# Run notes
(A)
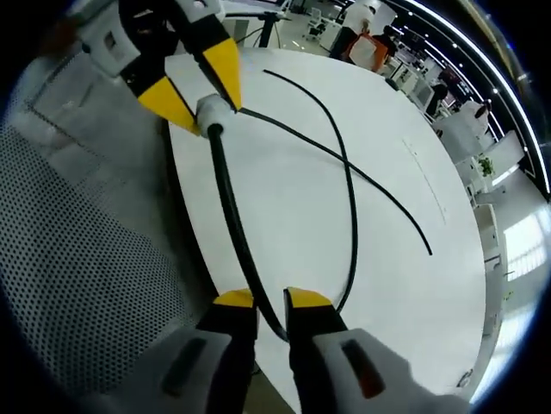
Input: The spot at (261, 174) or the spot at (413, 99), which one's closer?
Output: The spot at (261, 174)
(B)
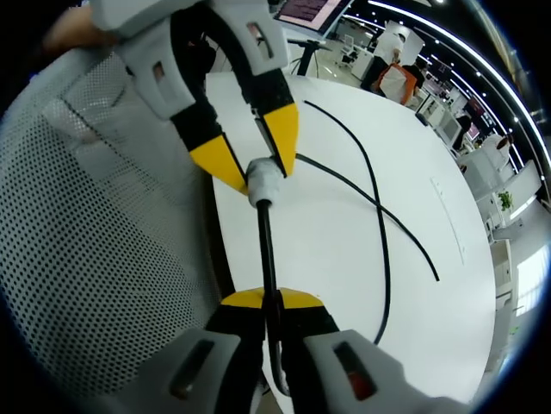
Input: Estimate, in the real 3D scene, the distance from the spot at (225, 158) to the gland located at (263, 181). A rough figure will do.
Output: Approx. 24 mm
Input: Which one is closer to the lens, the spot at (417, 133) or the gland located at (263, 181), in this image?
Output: The gland located at (263, 181)
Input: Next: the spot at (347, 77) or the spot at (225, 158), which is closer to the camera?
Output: The spot at (225, 158)
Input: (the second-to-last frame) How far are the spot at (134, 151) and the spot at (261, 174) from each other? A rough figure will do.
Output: Approx. 193 mm
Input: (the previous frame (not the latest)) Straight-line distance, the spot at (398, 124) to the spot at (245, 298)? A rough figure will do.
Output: Approx. 647 mm
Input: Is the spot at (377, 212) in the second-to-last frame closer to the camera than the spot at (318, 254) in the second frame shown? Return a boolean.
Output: False
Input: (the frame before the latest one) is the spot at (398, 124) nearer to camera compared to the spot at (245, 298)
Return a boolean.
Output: False
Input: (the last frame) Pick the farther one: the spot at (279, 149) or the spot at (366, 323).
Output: The spot at (366, 323)
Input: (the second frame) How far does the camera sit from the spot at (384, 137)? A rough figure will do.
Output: Approx. 409 mm
